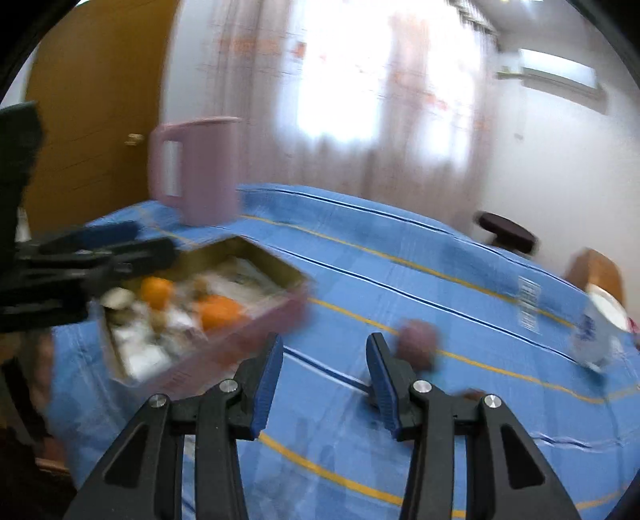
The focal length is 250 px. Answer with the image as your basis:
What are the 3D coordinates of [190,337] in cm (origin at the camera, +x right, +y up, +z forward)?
(-10.6, -4.9, 17.1)

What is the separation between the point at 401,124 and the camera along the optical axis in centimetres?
119.9

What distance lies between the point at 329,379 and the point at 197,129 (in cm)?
44.3

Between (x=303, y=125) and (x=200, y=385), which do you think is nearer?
(x=200, y=385)

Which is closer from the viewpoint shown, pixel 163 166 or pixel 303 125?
pixel 163 166

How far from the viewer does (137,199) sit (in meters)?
0.850

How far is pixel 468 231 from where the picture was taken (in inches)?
86.61

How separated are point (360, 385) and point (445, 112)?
1943 mm

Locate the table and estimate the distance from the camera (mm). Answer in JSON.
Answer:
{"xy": [440, 280], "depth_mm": 342}

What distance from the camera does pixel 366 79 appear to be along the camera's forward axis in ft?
3.309

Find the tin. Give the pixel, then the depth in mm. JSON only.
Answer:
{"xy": [280, 316], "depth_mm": 212}

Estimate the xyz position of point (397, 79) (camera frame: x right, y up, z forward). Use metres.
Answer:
(0.422, 1.100, 1.005)

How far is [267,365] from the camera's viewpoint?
3.48 inches

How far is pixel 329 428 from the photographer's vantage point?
0.154 metres

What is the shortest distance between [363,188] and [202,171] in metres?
1.181

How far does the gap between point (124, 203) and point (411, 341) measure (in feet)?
3.967

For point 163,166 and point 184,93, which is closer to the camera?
point 163,166

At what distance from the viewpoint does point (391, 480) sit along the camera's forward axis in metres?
0.118

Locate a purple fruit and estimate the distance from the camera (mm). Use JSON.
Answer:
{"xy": [418, 340], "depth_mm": 184}

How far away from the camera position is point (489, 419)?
0.053 meters
